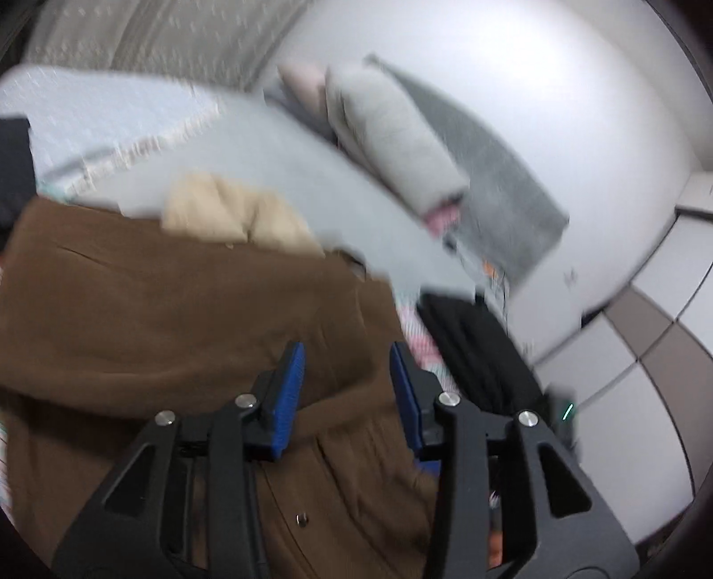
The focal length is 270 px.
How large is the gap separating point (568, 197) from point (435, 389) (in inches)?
79.43

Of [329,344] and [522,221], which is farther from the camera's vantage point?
[522,221]

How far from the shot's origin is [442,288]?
2.745 ft

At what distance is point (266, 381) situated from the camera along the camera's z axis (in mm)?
89

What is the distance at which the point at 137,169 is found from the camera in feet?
1.20

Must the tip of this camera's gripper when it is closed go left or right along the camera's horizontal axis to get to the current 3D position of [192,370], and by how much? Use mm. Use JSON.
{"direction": "left", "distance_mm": 129}

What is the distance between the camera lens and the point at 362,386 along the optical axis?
1.020ft

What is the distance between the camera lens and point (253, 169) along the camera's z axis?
63.2 cm

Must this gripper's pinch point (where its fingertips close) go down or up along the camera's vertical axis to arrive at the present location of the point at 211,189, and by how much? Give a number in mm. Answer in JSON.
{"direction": "up", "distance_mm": 175}

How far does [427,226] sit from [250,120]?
0.94 meters

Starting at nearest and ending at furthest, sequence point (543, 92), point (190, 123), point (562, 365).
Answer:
point (190, 123) → point (543, 92) → point (562, 365)

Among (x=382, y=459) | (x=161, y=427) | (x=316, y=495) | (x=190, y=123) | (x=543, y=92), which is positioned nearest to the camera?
(x=161, y=427)

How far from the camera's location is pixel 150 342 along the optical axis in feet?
0.59

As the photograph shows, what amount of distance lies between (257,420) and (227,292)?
22.6 cm

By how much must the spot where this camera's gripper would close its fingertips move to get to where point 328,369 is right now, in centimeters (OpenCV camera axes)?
(-2.1, 6.4, 16.6)

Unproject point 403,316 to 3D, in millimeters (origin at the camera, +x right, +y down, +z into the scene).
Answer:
(115, 73, 565)

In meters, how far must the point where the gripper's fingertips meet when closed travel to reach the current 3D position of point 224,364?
0.14

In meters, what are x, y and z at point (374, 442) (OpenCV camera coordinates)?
(0.031, 0.186, 0.277)

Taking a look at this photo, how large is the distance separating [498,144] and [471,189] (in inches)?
14.97

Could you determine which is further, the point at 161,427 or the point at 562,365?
the point at 562,365

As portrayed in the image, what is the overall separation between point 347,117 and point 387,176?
14.46 inches

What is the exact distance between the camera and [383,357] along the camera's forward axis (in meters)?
0.37

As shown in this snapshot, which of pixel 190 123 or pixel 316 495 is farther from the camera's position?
pixel 190 123

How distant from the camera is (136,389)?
0.15m

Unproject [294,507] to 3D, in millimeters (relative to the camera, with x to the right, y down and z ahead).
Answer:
(-46, 196, 175)

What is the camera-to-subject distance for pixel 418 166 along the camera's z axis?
4.015 ft

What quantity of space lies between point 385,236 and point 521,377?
0.57m
